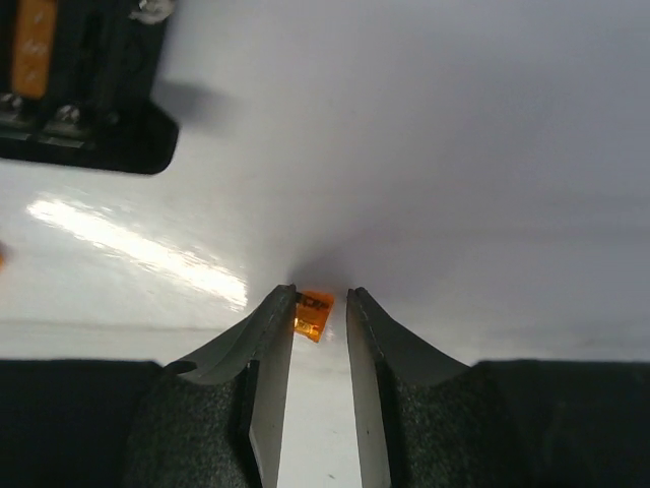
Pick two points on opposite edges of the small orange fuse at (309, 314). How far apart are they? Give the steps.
Real span ≈ 1.7 cm
Edges: (302, 333), (318, 291)
Span in pixels = √((318 - 302)² + (333 - 291)²) = 45 px
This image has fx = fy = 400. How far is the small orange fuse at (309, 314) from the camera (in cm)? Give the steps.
Depth = focal length · real span / span in pixels = 400 · 1.7 / 45 = 15.1 cm
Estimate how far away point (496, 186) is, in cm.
14.3
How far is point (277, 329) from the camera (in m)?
0.100
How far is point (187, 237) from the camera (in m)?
0.144
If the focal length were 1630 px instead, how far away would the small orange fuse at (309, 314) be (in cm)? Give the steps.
Depth = focal length · real span / span in pixels = 1630 · 1.7 / 45 = 61.6 cm
